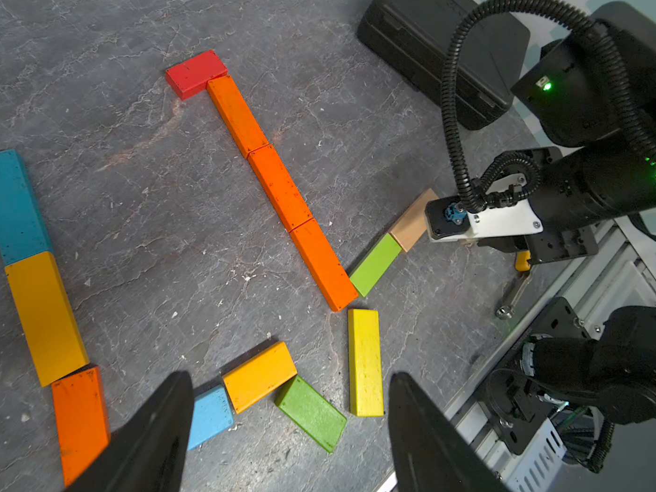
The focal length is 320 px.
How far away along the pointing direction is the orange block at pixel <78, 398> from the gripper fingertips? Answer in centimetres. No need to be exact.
9 centimetres

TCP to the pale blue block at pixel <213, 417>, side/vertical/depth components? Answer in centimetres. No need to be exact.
6 centimetres left / 16 centimetres down / 9 centimetres forward

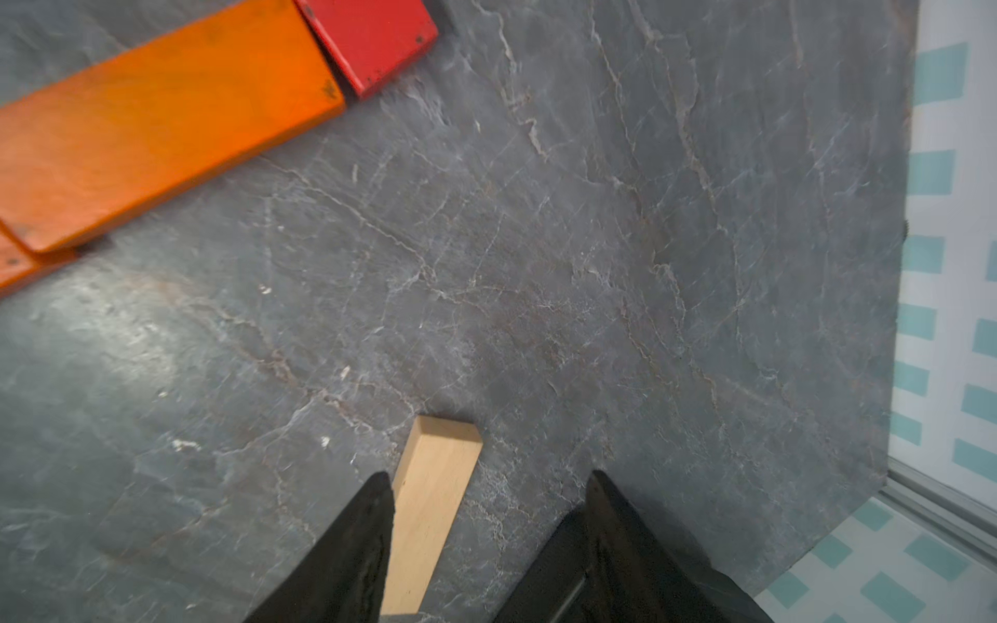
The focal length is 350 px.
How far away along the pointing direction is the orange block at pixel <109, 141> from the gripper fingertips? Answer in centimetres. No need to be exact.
4 centimetres

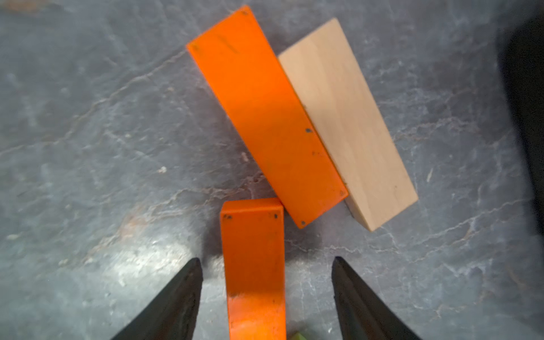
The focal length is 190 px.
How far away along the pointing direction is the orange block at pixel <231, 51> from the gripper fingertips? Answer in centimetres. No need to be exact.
3 centimetres

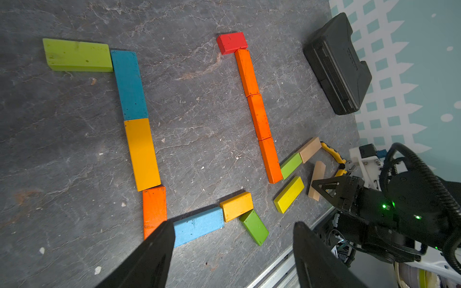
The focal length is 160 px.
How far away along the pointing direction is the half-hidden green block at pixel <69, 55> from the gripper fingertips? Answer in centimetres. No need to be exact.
15 centimetres

